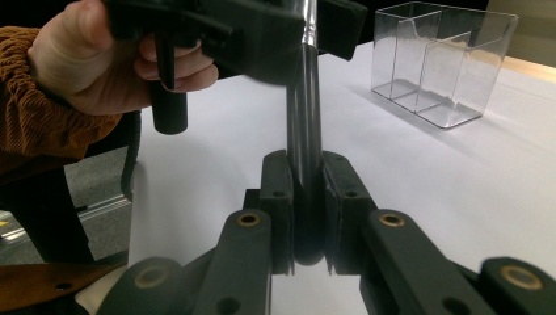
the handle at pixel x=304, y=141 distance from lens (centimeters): 9
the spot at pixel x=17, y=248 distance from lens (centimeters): 113
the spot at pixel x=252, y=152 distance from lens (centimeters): 31
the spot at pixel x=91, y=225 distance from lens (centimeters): 119
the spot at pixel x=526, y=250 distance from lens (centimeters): 18
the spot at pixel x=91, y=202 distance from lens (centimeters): 129
